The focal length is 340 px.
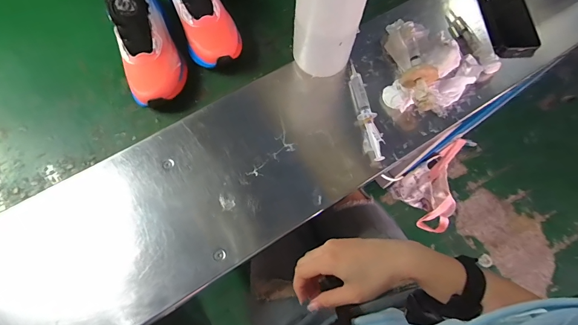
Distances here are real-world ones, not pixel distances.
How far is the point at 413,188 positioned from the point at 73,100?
0.950 m

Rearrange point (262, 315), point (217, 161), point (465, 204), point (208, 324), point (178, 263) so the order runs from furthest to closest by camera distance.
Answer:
point (465, 204) > point (208, 324) > point (262, 315) > point (217, 161) > point (178, 263)

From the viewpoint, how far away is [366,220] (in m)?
0.635

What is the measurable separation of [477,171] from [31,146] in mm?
1376

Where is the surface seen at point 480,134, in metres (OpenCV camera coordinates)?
(0.822, -0.121, 1.473)

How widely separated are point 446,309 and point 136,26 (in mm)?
562

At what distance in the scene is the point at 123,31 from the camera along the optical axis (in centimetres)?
51.0

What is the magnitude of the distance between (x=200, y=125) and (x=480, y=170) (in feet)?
3.895

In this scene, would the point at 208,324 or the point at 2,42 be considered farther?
the point at 208,324

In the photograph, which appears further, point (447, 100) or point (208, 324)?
point (208, 324)

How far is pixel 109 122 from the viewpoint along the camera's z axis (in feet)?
1.821

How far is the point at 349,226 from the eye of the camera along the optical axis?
63.8 centimetres

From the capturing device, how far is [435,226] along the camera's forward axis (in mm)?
1105

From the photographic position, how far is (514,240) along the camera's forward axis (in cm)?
123.1

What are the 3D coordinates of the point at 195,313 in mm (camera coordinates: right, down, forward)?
(-298, 483, 1093)

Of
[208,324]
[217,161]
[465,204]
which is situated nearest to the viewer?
[217,161]

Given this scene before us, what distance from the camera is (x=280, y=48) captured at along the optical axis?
610 mm

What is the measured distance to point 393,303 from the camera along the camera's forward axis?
52.5cm

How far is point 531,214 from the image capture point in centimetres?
128.1

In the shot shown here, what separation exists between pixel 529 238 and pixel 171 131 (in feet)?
4.285

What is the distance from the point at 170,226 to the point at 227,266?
0.096 m

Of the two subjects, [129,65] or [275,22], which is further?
[275,22]

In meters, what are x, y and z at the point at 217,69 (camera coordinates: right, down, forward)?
(-0.124, -0.162, 0.596)
